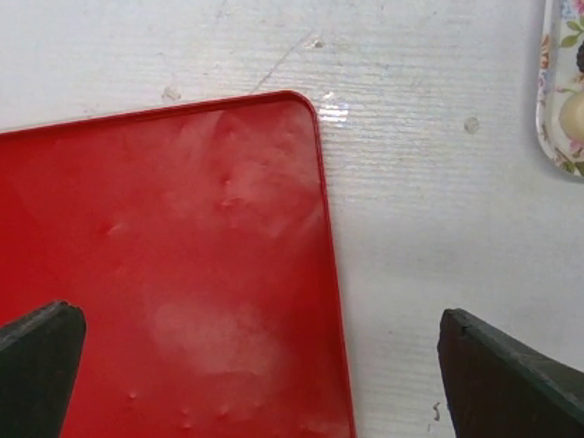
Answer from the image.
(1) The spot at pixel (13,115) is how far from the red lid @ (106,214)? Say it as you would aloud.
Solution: Sixty-seven millimetres.
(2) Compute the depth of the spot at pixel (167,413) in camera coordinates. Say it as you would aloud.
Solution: Two hundred ninety-four millimetres.
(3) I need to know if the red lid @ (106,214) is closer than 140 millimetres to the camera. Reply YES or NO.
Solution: NO.
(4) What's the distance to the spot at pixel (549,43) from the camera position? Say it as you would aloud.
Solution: Two hundred sixty-five millimetres.
